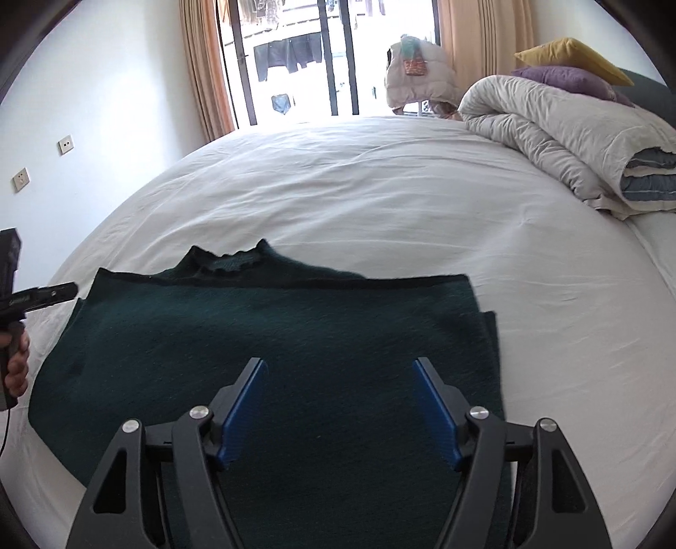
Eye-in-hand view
Guess how far the spot at pixel column 377, row 370 is from the lens.
A. 1.4 in
B. 0.7 in
C. 6.5 in
D. 3.1 in
C.
hey which is further back, the spot at pixel column 201, row 320 or the spot at pixel column 433, row 156
A. the spot at pixel column 433, row 156
B. the spot at pixel column 201, row 320
A.
the spot at pixel column 346, row 385 or the spot at pixel column 324, row 120 nearer to camera
A. the spot at pixel column 346, row 385
B. the spot at pixel column 324, row 120
A.
Less than 4 in between the lens and the spot at pixel column 408, row 387?
A. No
B. Yes
A.
Compute the norm of the vector from the spot at pixel column 377, row 370 to the spot at pixel column 408, row 387.
A. 0.9 in
B. 2.0 in
A.
what is distance of the spot at pixel column 147, row 153 to the camera
A. 49.1 in
B. 87.6 in
A.
For the log: distance between the spot at pixel column 433, row 156 and the spot at pixel column 324, row 120?
A. 6.7 in
B. 13.7 in
C. 28.1 in
C.
